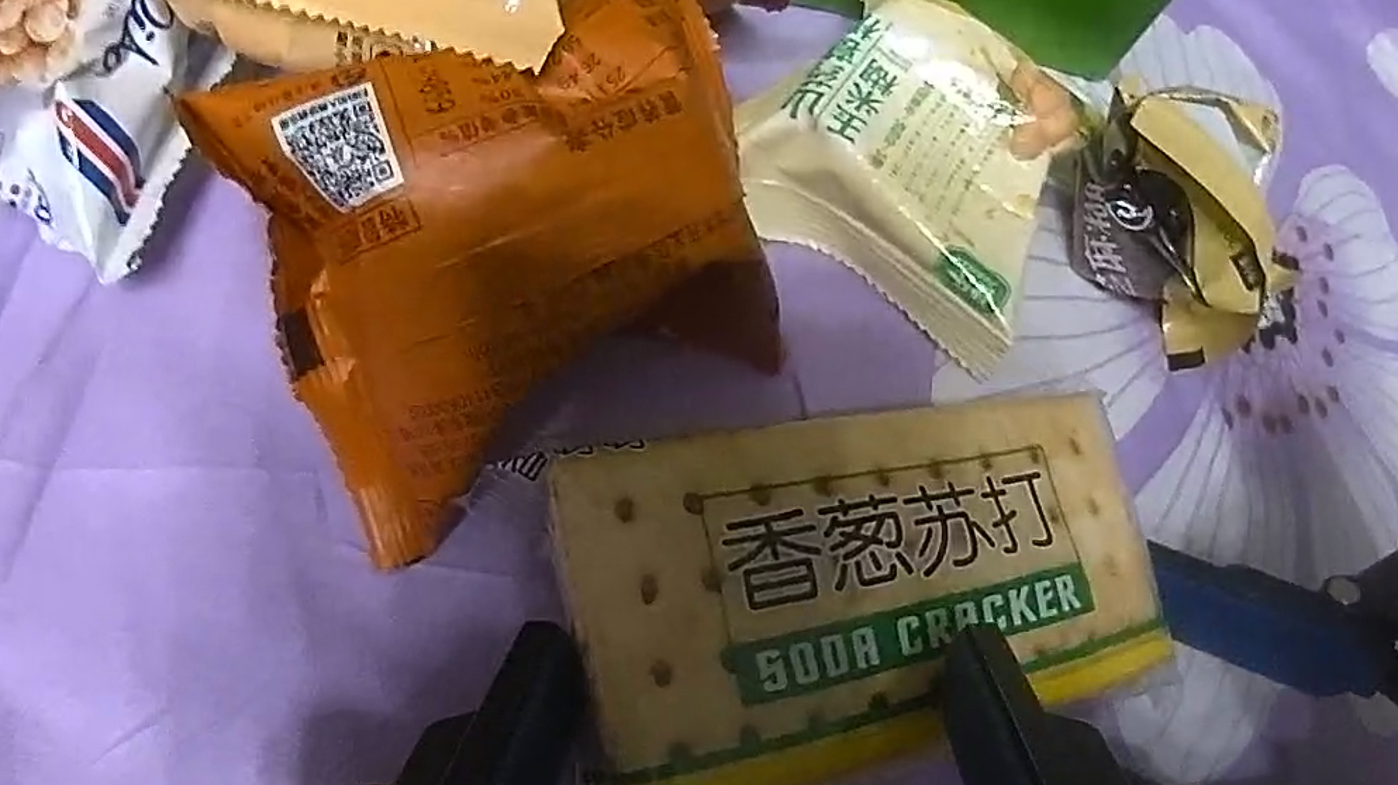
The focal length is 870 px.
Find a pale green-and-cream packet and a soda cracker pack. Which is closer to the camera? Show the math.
Pale green-and-cream packet: pixel (901, 162), depth ≈ 16.1 cm
Soda cracker pack: pixel (859, 584), depth ≈ 12.4 cm
Compare the depths: 12.4 < 16.1
Answer: soda cracker pack
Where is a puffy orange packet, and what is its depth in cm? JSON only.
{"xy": [493, 246], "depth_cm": 10.0}
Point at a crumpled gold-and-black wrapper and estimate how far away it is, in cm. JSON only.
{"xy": [1183, 204], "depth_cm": 17.0}
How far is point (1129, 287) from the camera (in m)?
0.189
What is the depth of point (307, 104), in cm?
9.3
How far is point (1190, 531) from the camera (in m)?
0.175
